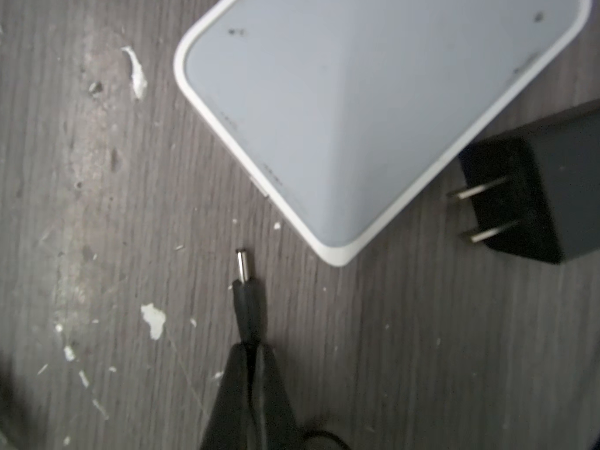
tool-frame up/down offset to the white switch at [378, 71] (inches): up by 3.1
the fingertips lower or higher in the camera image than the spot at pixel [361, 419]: higher
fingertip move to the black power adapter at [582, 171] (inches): right by 3.5, then up by 2.2, then forward by 0.4
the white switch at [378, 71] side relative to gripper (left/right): right
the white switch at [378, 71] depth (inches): 3.1
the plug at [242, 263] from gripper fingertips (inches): 1.1
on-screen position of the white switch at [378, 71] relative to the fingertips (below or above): above
